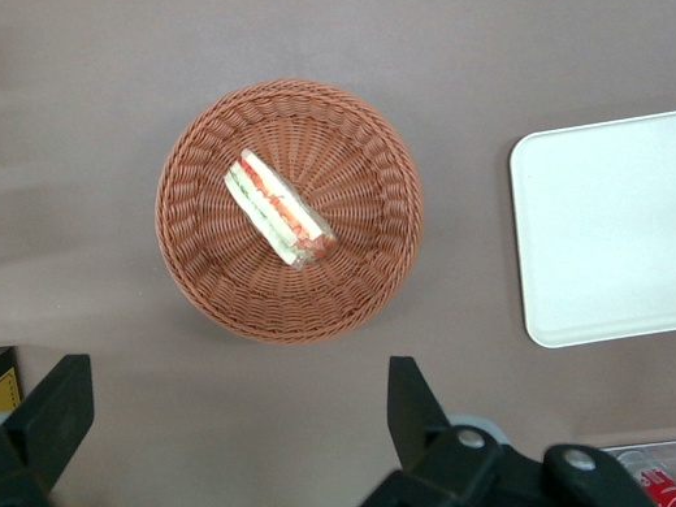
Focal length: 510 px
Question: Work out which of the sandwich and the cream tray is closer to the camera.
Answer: The sandwich

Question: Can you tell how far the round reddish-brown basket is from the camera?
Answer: 23.4 in

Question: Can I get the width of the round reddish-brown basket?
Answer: 11.4 in

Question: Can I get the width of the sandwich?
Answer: 2.2 in

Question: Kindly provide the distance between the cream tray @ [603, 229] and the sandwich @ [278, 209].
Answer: 16.0 in

